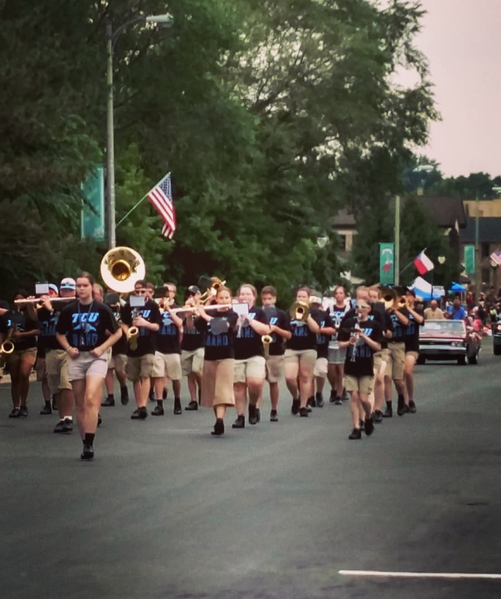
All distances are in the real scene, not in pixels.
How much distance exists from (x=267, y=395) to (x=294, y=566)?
1873cm

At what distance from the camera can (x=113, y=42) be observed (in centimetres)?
4222

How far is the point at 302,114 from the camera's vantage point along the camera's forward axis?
5775cm

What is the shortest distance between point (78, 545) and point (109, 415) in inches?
490

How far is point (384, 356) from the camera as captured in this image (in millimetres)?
22234

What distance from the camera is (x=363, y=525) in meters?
11.5

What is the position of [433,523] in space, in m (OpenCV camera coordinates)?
(1.22, 1.49, 11.72)

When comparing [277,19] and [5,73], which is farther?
[277,19]

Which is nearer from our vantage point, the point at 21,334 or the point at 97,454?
the point at 97,454

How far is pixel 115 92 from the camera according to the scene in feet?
144

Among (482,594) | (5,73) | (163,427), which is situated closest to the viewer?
(482,594)

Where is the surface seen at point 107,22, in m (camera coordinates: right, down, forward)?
(-3.40, -6.59, 41.75)

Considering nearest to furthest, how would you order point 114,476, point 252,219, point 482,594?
point 482,594 → point 114,476 → point 252,219

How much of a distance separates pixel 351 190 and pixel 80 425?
45574 millimetres

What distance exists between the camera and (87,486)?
14.0m

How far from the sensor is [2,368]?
32812mm

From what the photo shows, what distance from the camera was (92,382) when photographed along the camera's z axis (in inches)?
653

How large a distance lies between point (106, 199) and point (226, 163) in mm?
8103

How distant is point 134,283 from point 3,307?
6.56 feet

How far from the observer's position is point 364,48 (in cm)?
5775

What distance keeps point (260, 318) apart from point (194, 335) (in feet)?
13.4

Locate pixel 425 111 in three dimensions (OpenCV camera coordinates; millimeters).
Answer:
(6164, -6595, 61781)

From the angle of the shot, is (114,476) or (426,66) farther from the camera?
(426,66)
